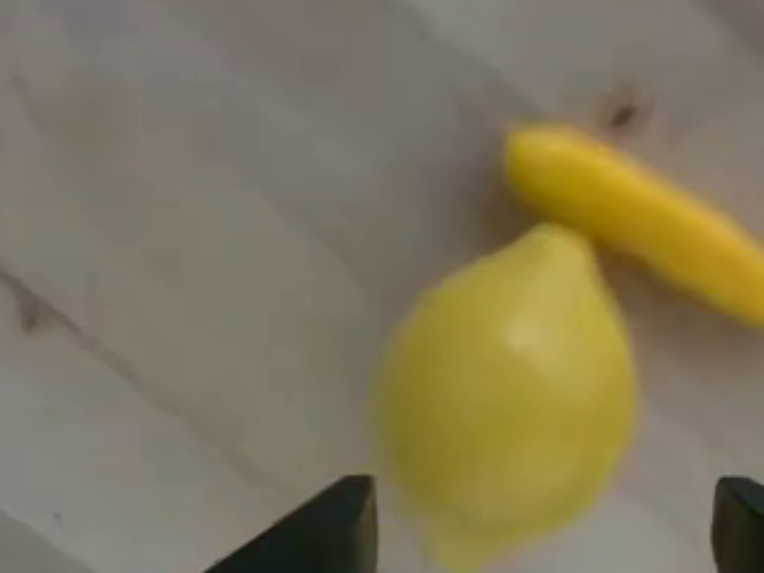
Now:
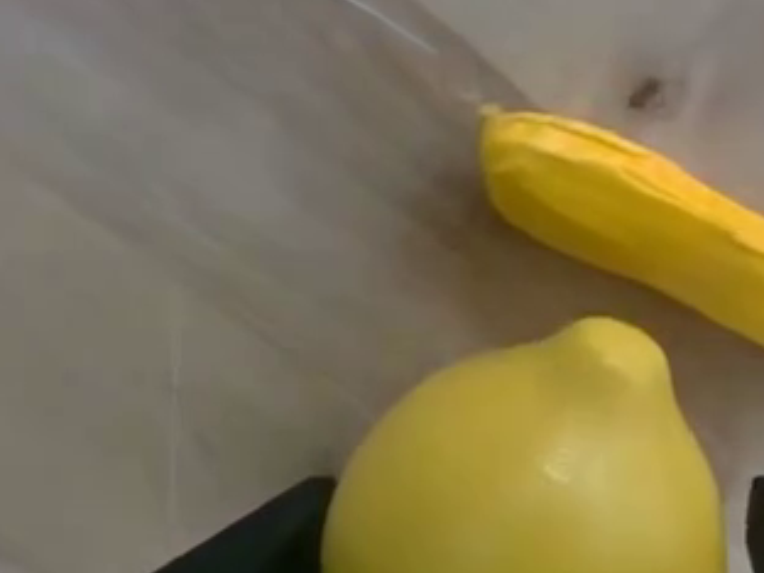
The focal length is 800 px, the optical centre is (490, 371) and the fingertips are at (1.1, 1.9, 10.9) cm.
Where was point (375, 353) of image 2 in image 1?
[420, 280]
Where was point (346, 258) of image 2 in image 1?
[406, 220]
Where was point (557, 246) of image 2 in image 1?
[553, 215]
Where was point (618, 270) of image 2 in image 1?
[596, 232]
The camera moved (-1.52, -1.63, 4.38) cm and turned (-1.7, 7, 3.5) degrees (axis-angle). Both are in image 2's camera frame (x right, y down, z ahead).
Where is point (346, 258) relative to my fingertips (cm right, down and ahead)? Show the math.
Same point in image 1: (406, 220)
Lens distortion: small
Without the rotation = (406, 220) rotated by (1.7, -7, -3.5) degrees = (294, 200)
Shift in y = 200 - 258 = -58 px
Pixels from centre = 200 - 371 = -171 px
Depth = (focal length · move down - pixels from centre · move ahead) / shift = (800 · (-1.63) - (-171) · 4.38) / (-58) = (-1304 - (-748.98)) / (-58) = -555.02 / (-58) = 9.6 cm
Right of the camera = (x - centre x) · depth / focal length = (346 - 490) · 9.6 / 800 = -1.7 cm
Down from the camera = (y - centre y) · depth / focal length = (258 - 371) · 9.6 / 800 = -1.4 cm
From the fingertips = (right, down, depth) - fingertips = (-1.7, -1.4, 9.6) - (1.1, 1.9, 10.9) = (-2.8, -3.3, -1.3) cm
Is that point where the fingertips would close? no
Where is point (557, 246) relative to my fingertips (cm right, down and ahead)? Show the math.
Same point in image 1: (553, 215)
Lens distortion: small
Without the rotation = (553, 215) rotated by (1.7, -7, -3.5) degrees = (445, 190)
Shift in x = 445 - 557 = -112 px
Pixels from centre = 445 - 490 = -45 px
Depth = (focal length · move right - pixels from centre · move ahead) / shift = (800 · (-1.52) - (-45) · 4.38) / (-112) = (-1216 - (-197.1)) / (-112) = -1018.9 / (-112) = 9.1 cm
Right of the camera = (x - centre x) · depth / focal length = (557 - 490) · 9.1 / 800 = 0.8 cm
Down from the camera = (y - centre y) · depth / focal length = (246 - 371) · 9.1 / 800 = -1.4 cm
From the fingertips = (right, down, depth) - fingertips = (0.8, -1.4, 9.1) - (1.1, 1.9, 10.9) = (-0.3, -3.3, -1.8) cm
Is that point where the fingertips would close? no
